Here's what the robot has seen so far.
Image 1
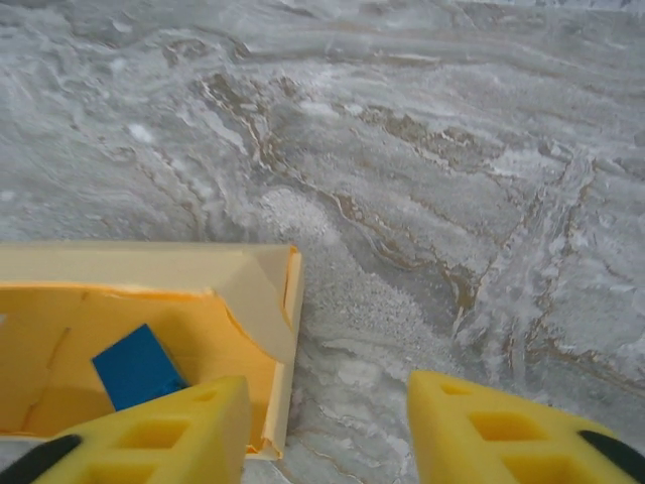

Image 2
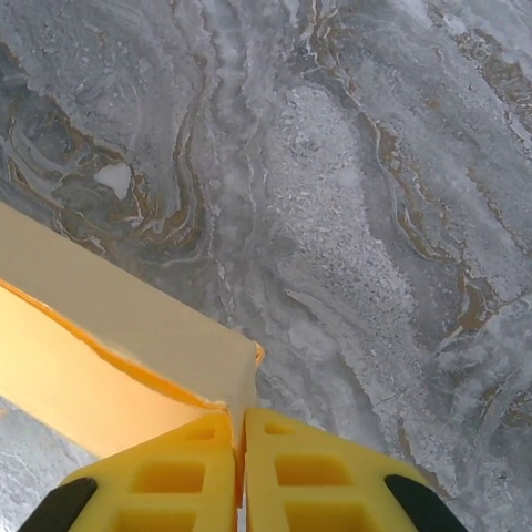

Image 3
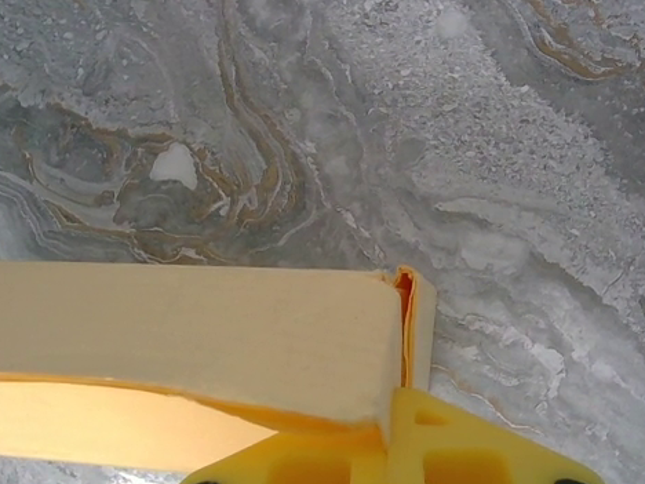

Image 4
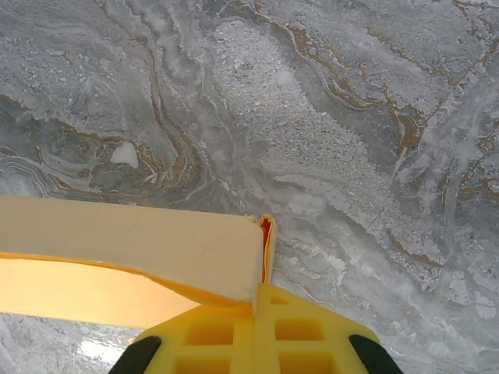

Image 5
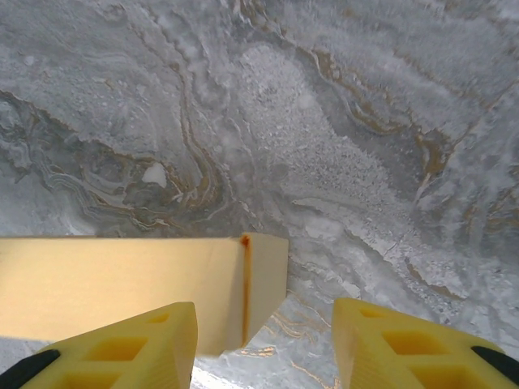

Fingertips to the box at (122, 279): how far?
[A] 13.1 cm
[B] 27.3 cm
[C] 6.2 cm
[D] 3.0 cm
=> [C]
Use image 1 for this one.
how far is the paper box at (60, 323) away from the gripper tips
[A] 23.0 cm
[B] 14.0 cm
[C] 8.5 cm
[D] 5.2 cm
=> [A]
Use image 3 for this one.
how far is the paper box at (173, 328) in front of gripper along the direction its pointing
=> 0.5 cm
